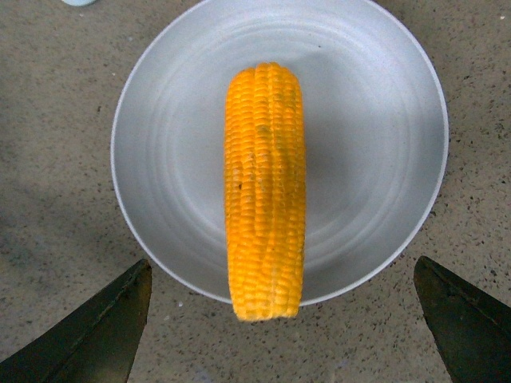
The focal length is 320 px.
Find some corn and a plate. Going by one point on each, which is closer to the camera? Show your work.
Corn: pixel (265, 140), depth ≈ 18.1 cm
Plate: pixel (377, 129), depth ≈ 21.6 cm
Comparison: 18.1 < 21.6
Closer to the camera: corn
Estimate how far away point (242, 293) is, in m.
0.166
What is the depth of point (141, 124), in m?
0.238
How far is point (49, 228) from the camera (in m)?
0.262
